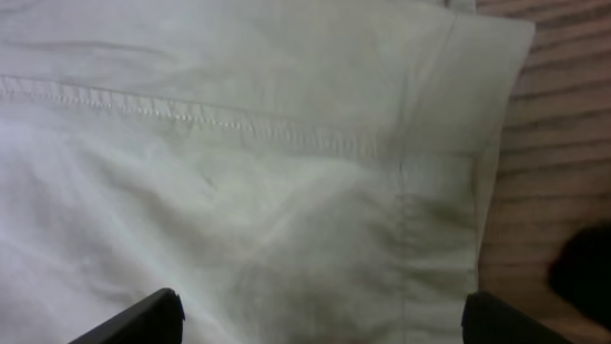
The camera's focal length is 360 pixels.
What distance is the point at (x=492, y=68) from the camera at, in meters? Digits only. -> 0.140
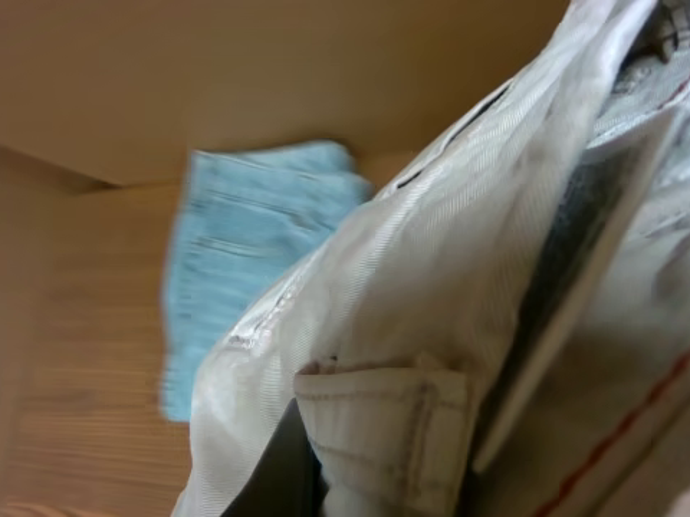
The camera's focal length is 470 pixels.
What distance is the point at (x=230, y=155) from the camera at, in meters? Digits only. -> 0.475
